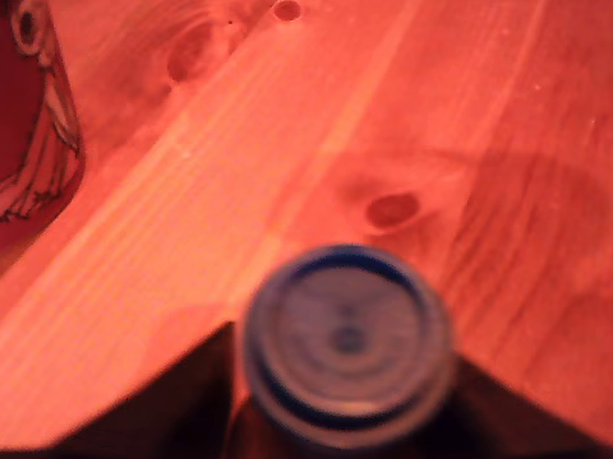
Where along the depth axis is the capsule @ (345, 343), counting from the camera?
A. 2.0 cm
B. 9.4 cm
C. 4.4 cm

B.

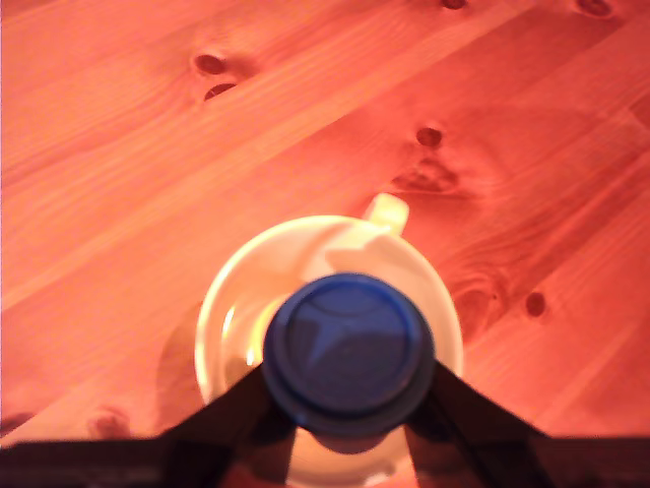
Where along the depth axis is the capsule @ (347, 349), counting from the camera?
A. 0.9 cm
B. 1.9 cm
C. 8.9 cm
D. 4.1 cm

C.

